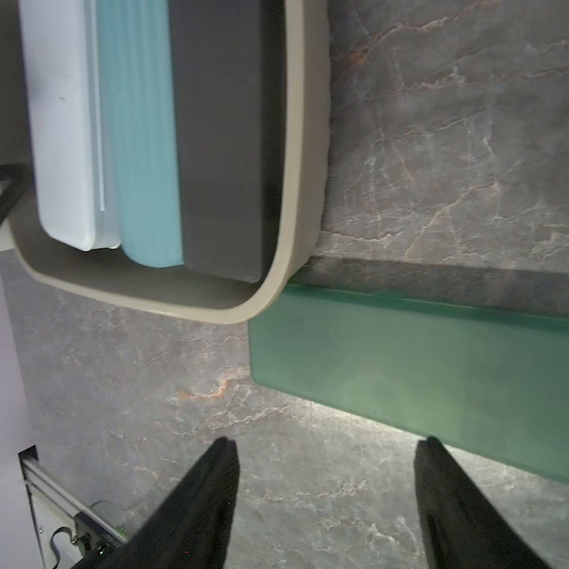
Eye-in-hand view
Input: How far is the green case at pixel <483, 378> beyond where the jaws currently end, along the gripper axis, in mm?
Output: About 55 mm along the axis.
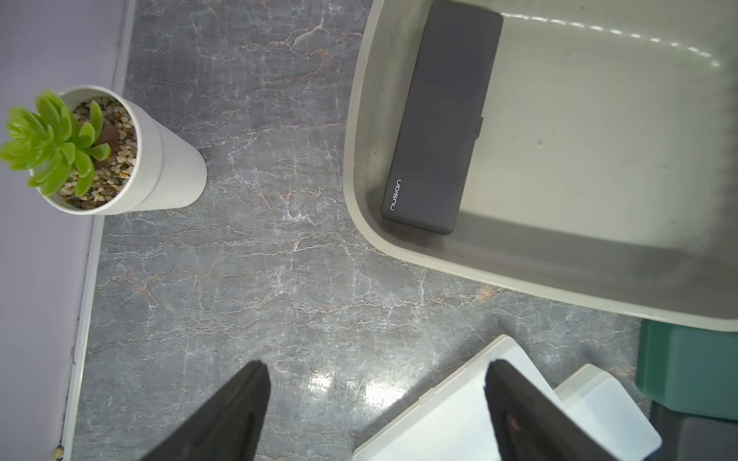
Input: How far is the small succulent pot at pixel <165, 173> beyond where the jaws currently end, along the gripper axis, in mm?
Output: About 152 mm along the axis.
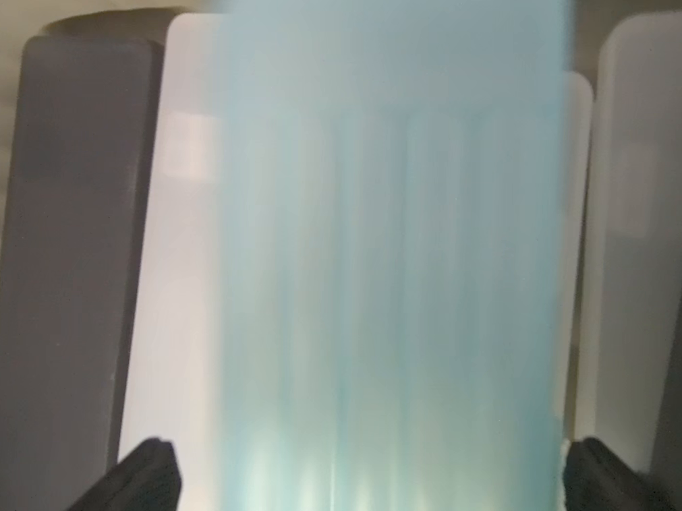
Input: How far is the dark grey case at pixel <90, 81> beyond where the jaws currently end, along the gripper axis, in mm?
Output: About 95 mm along the axis.
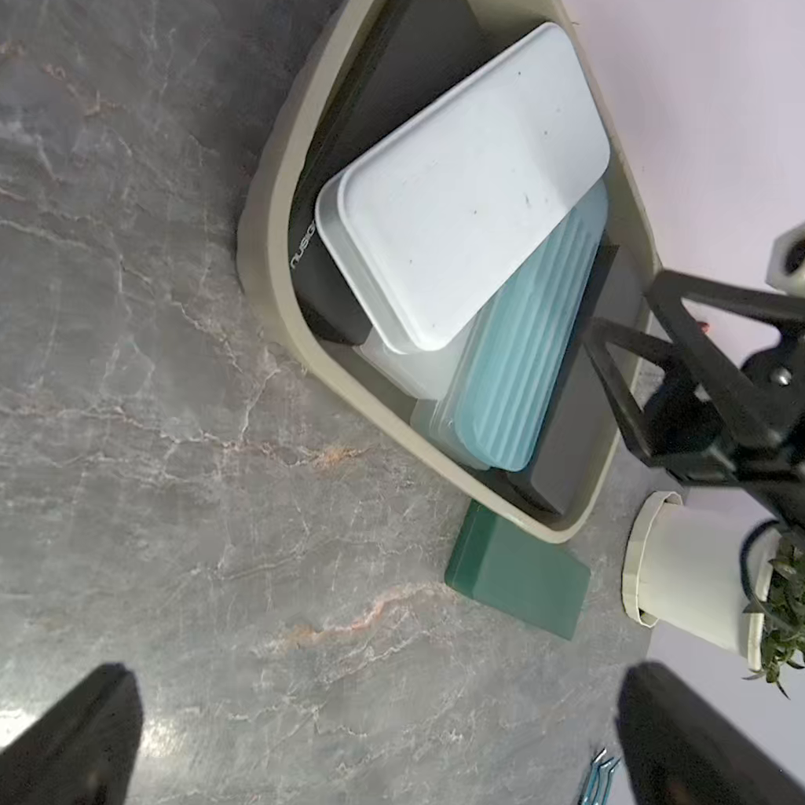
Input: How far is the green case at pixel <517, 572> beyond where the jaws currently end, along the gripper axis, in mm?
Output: About 251 mm along the axis.
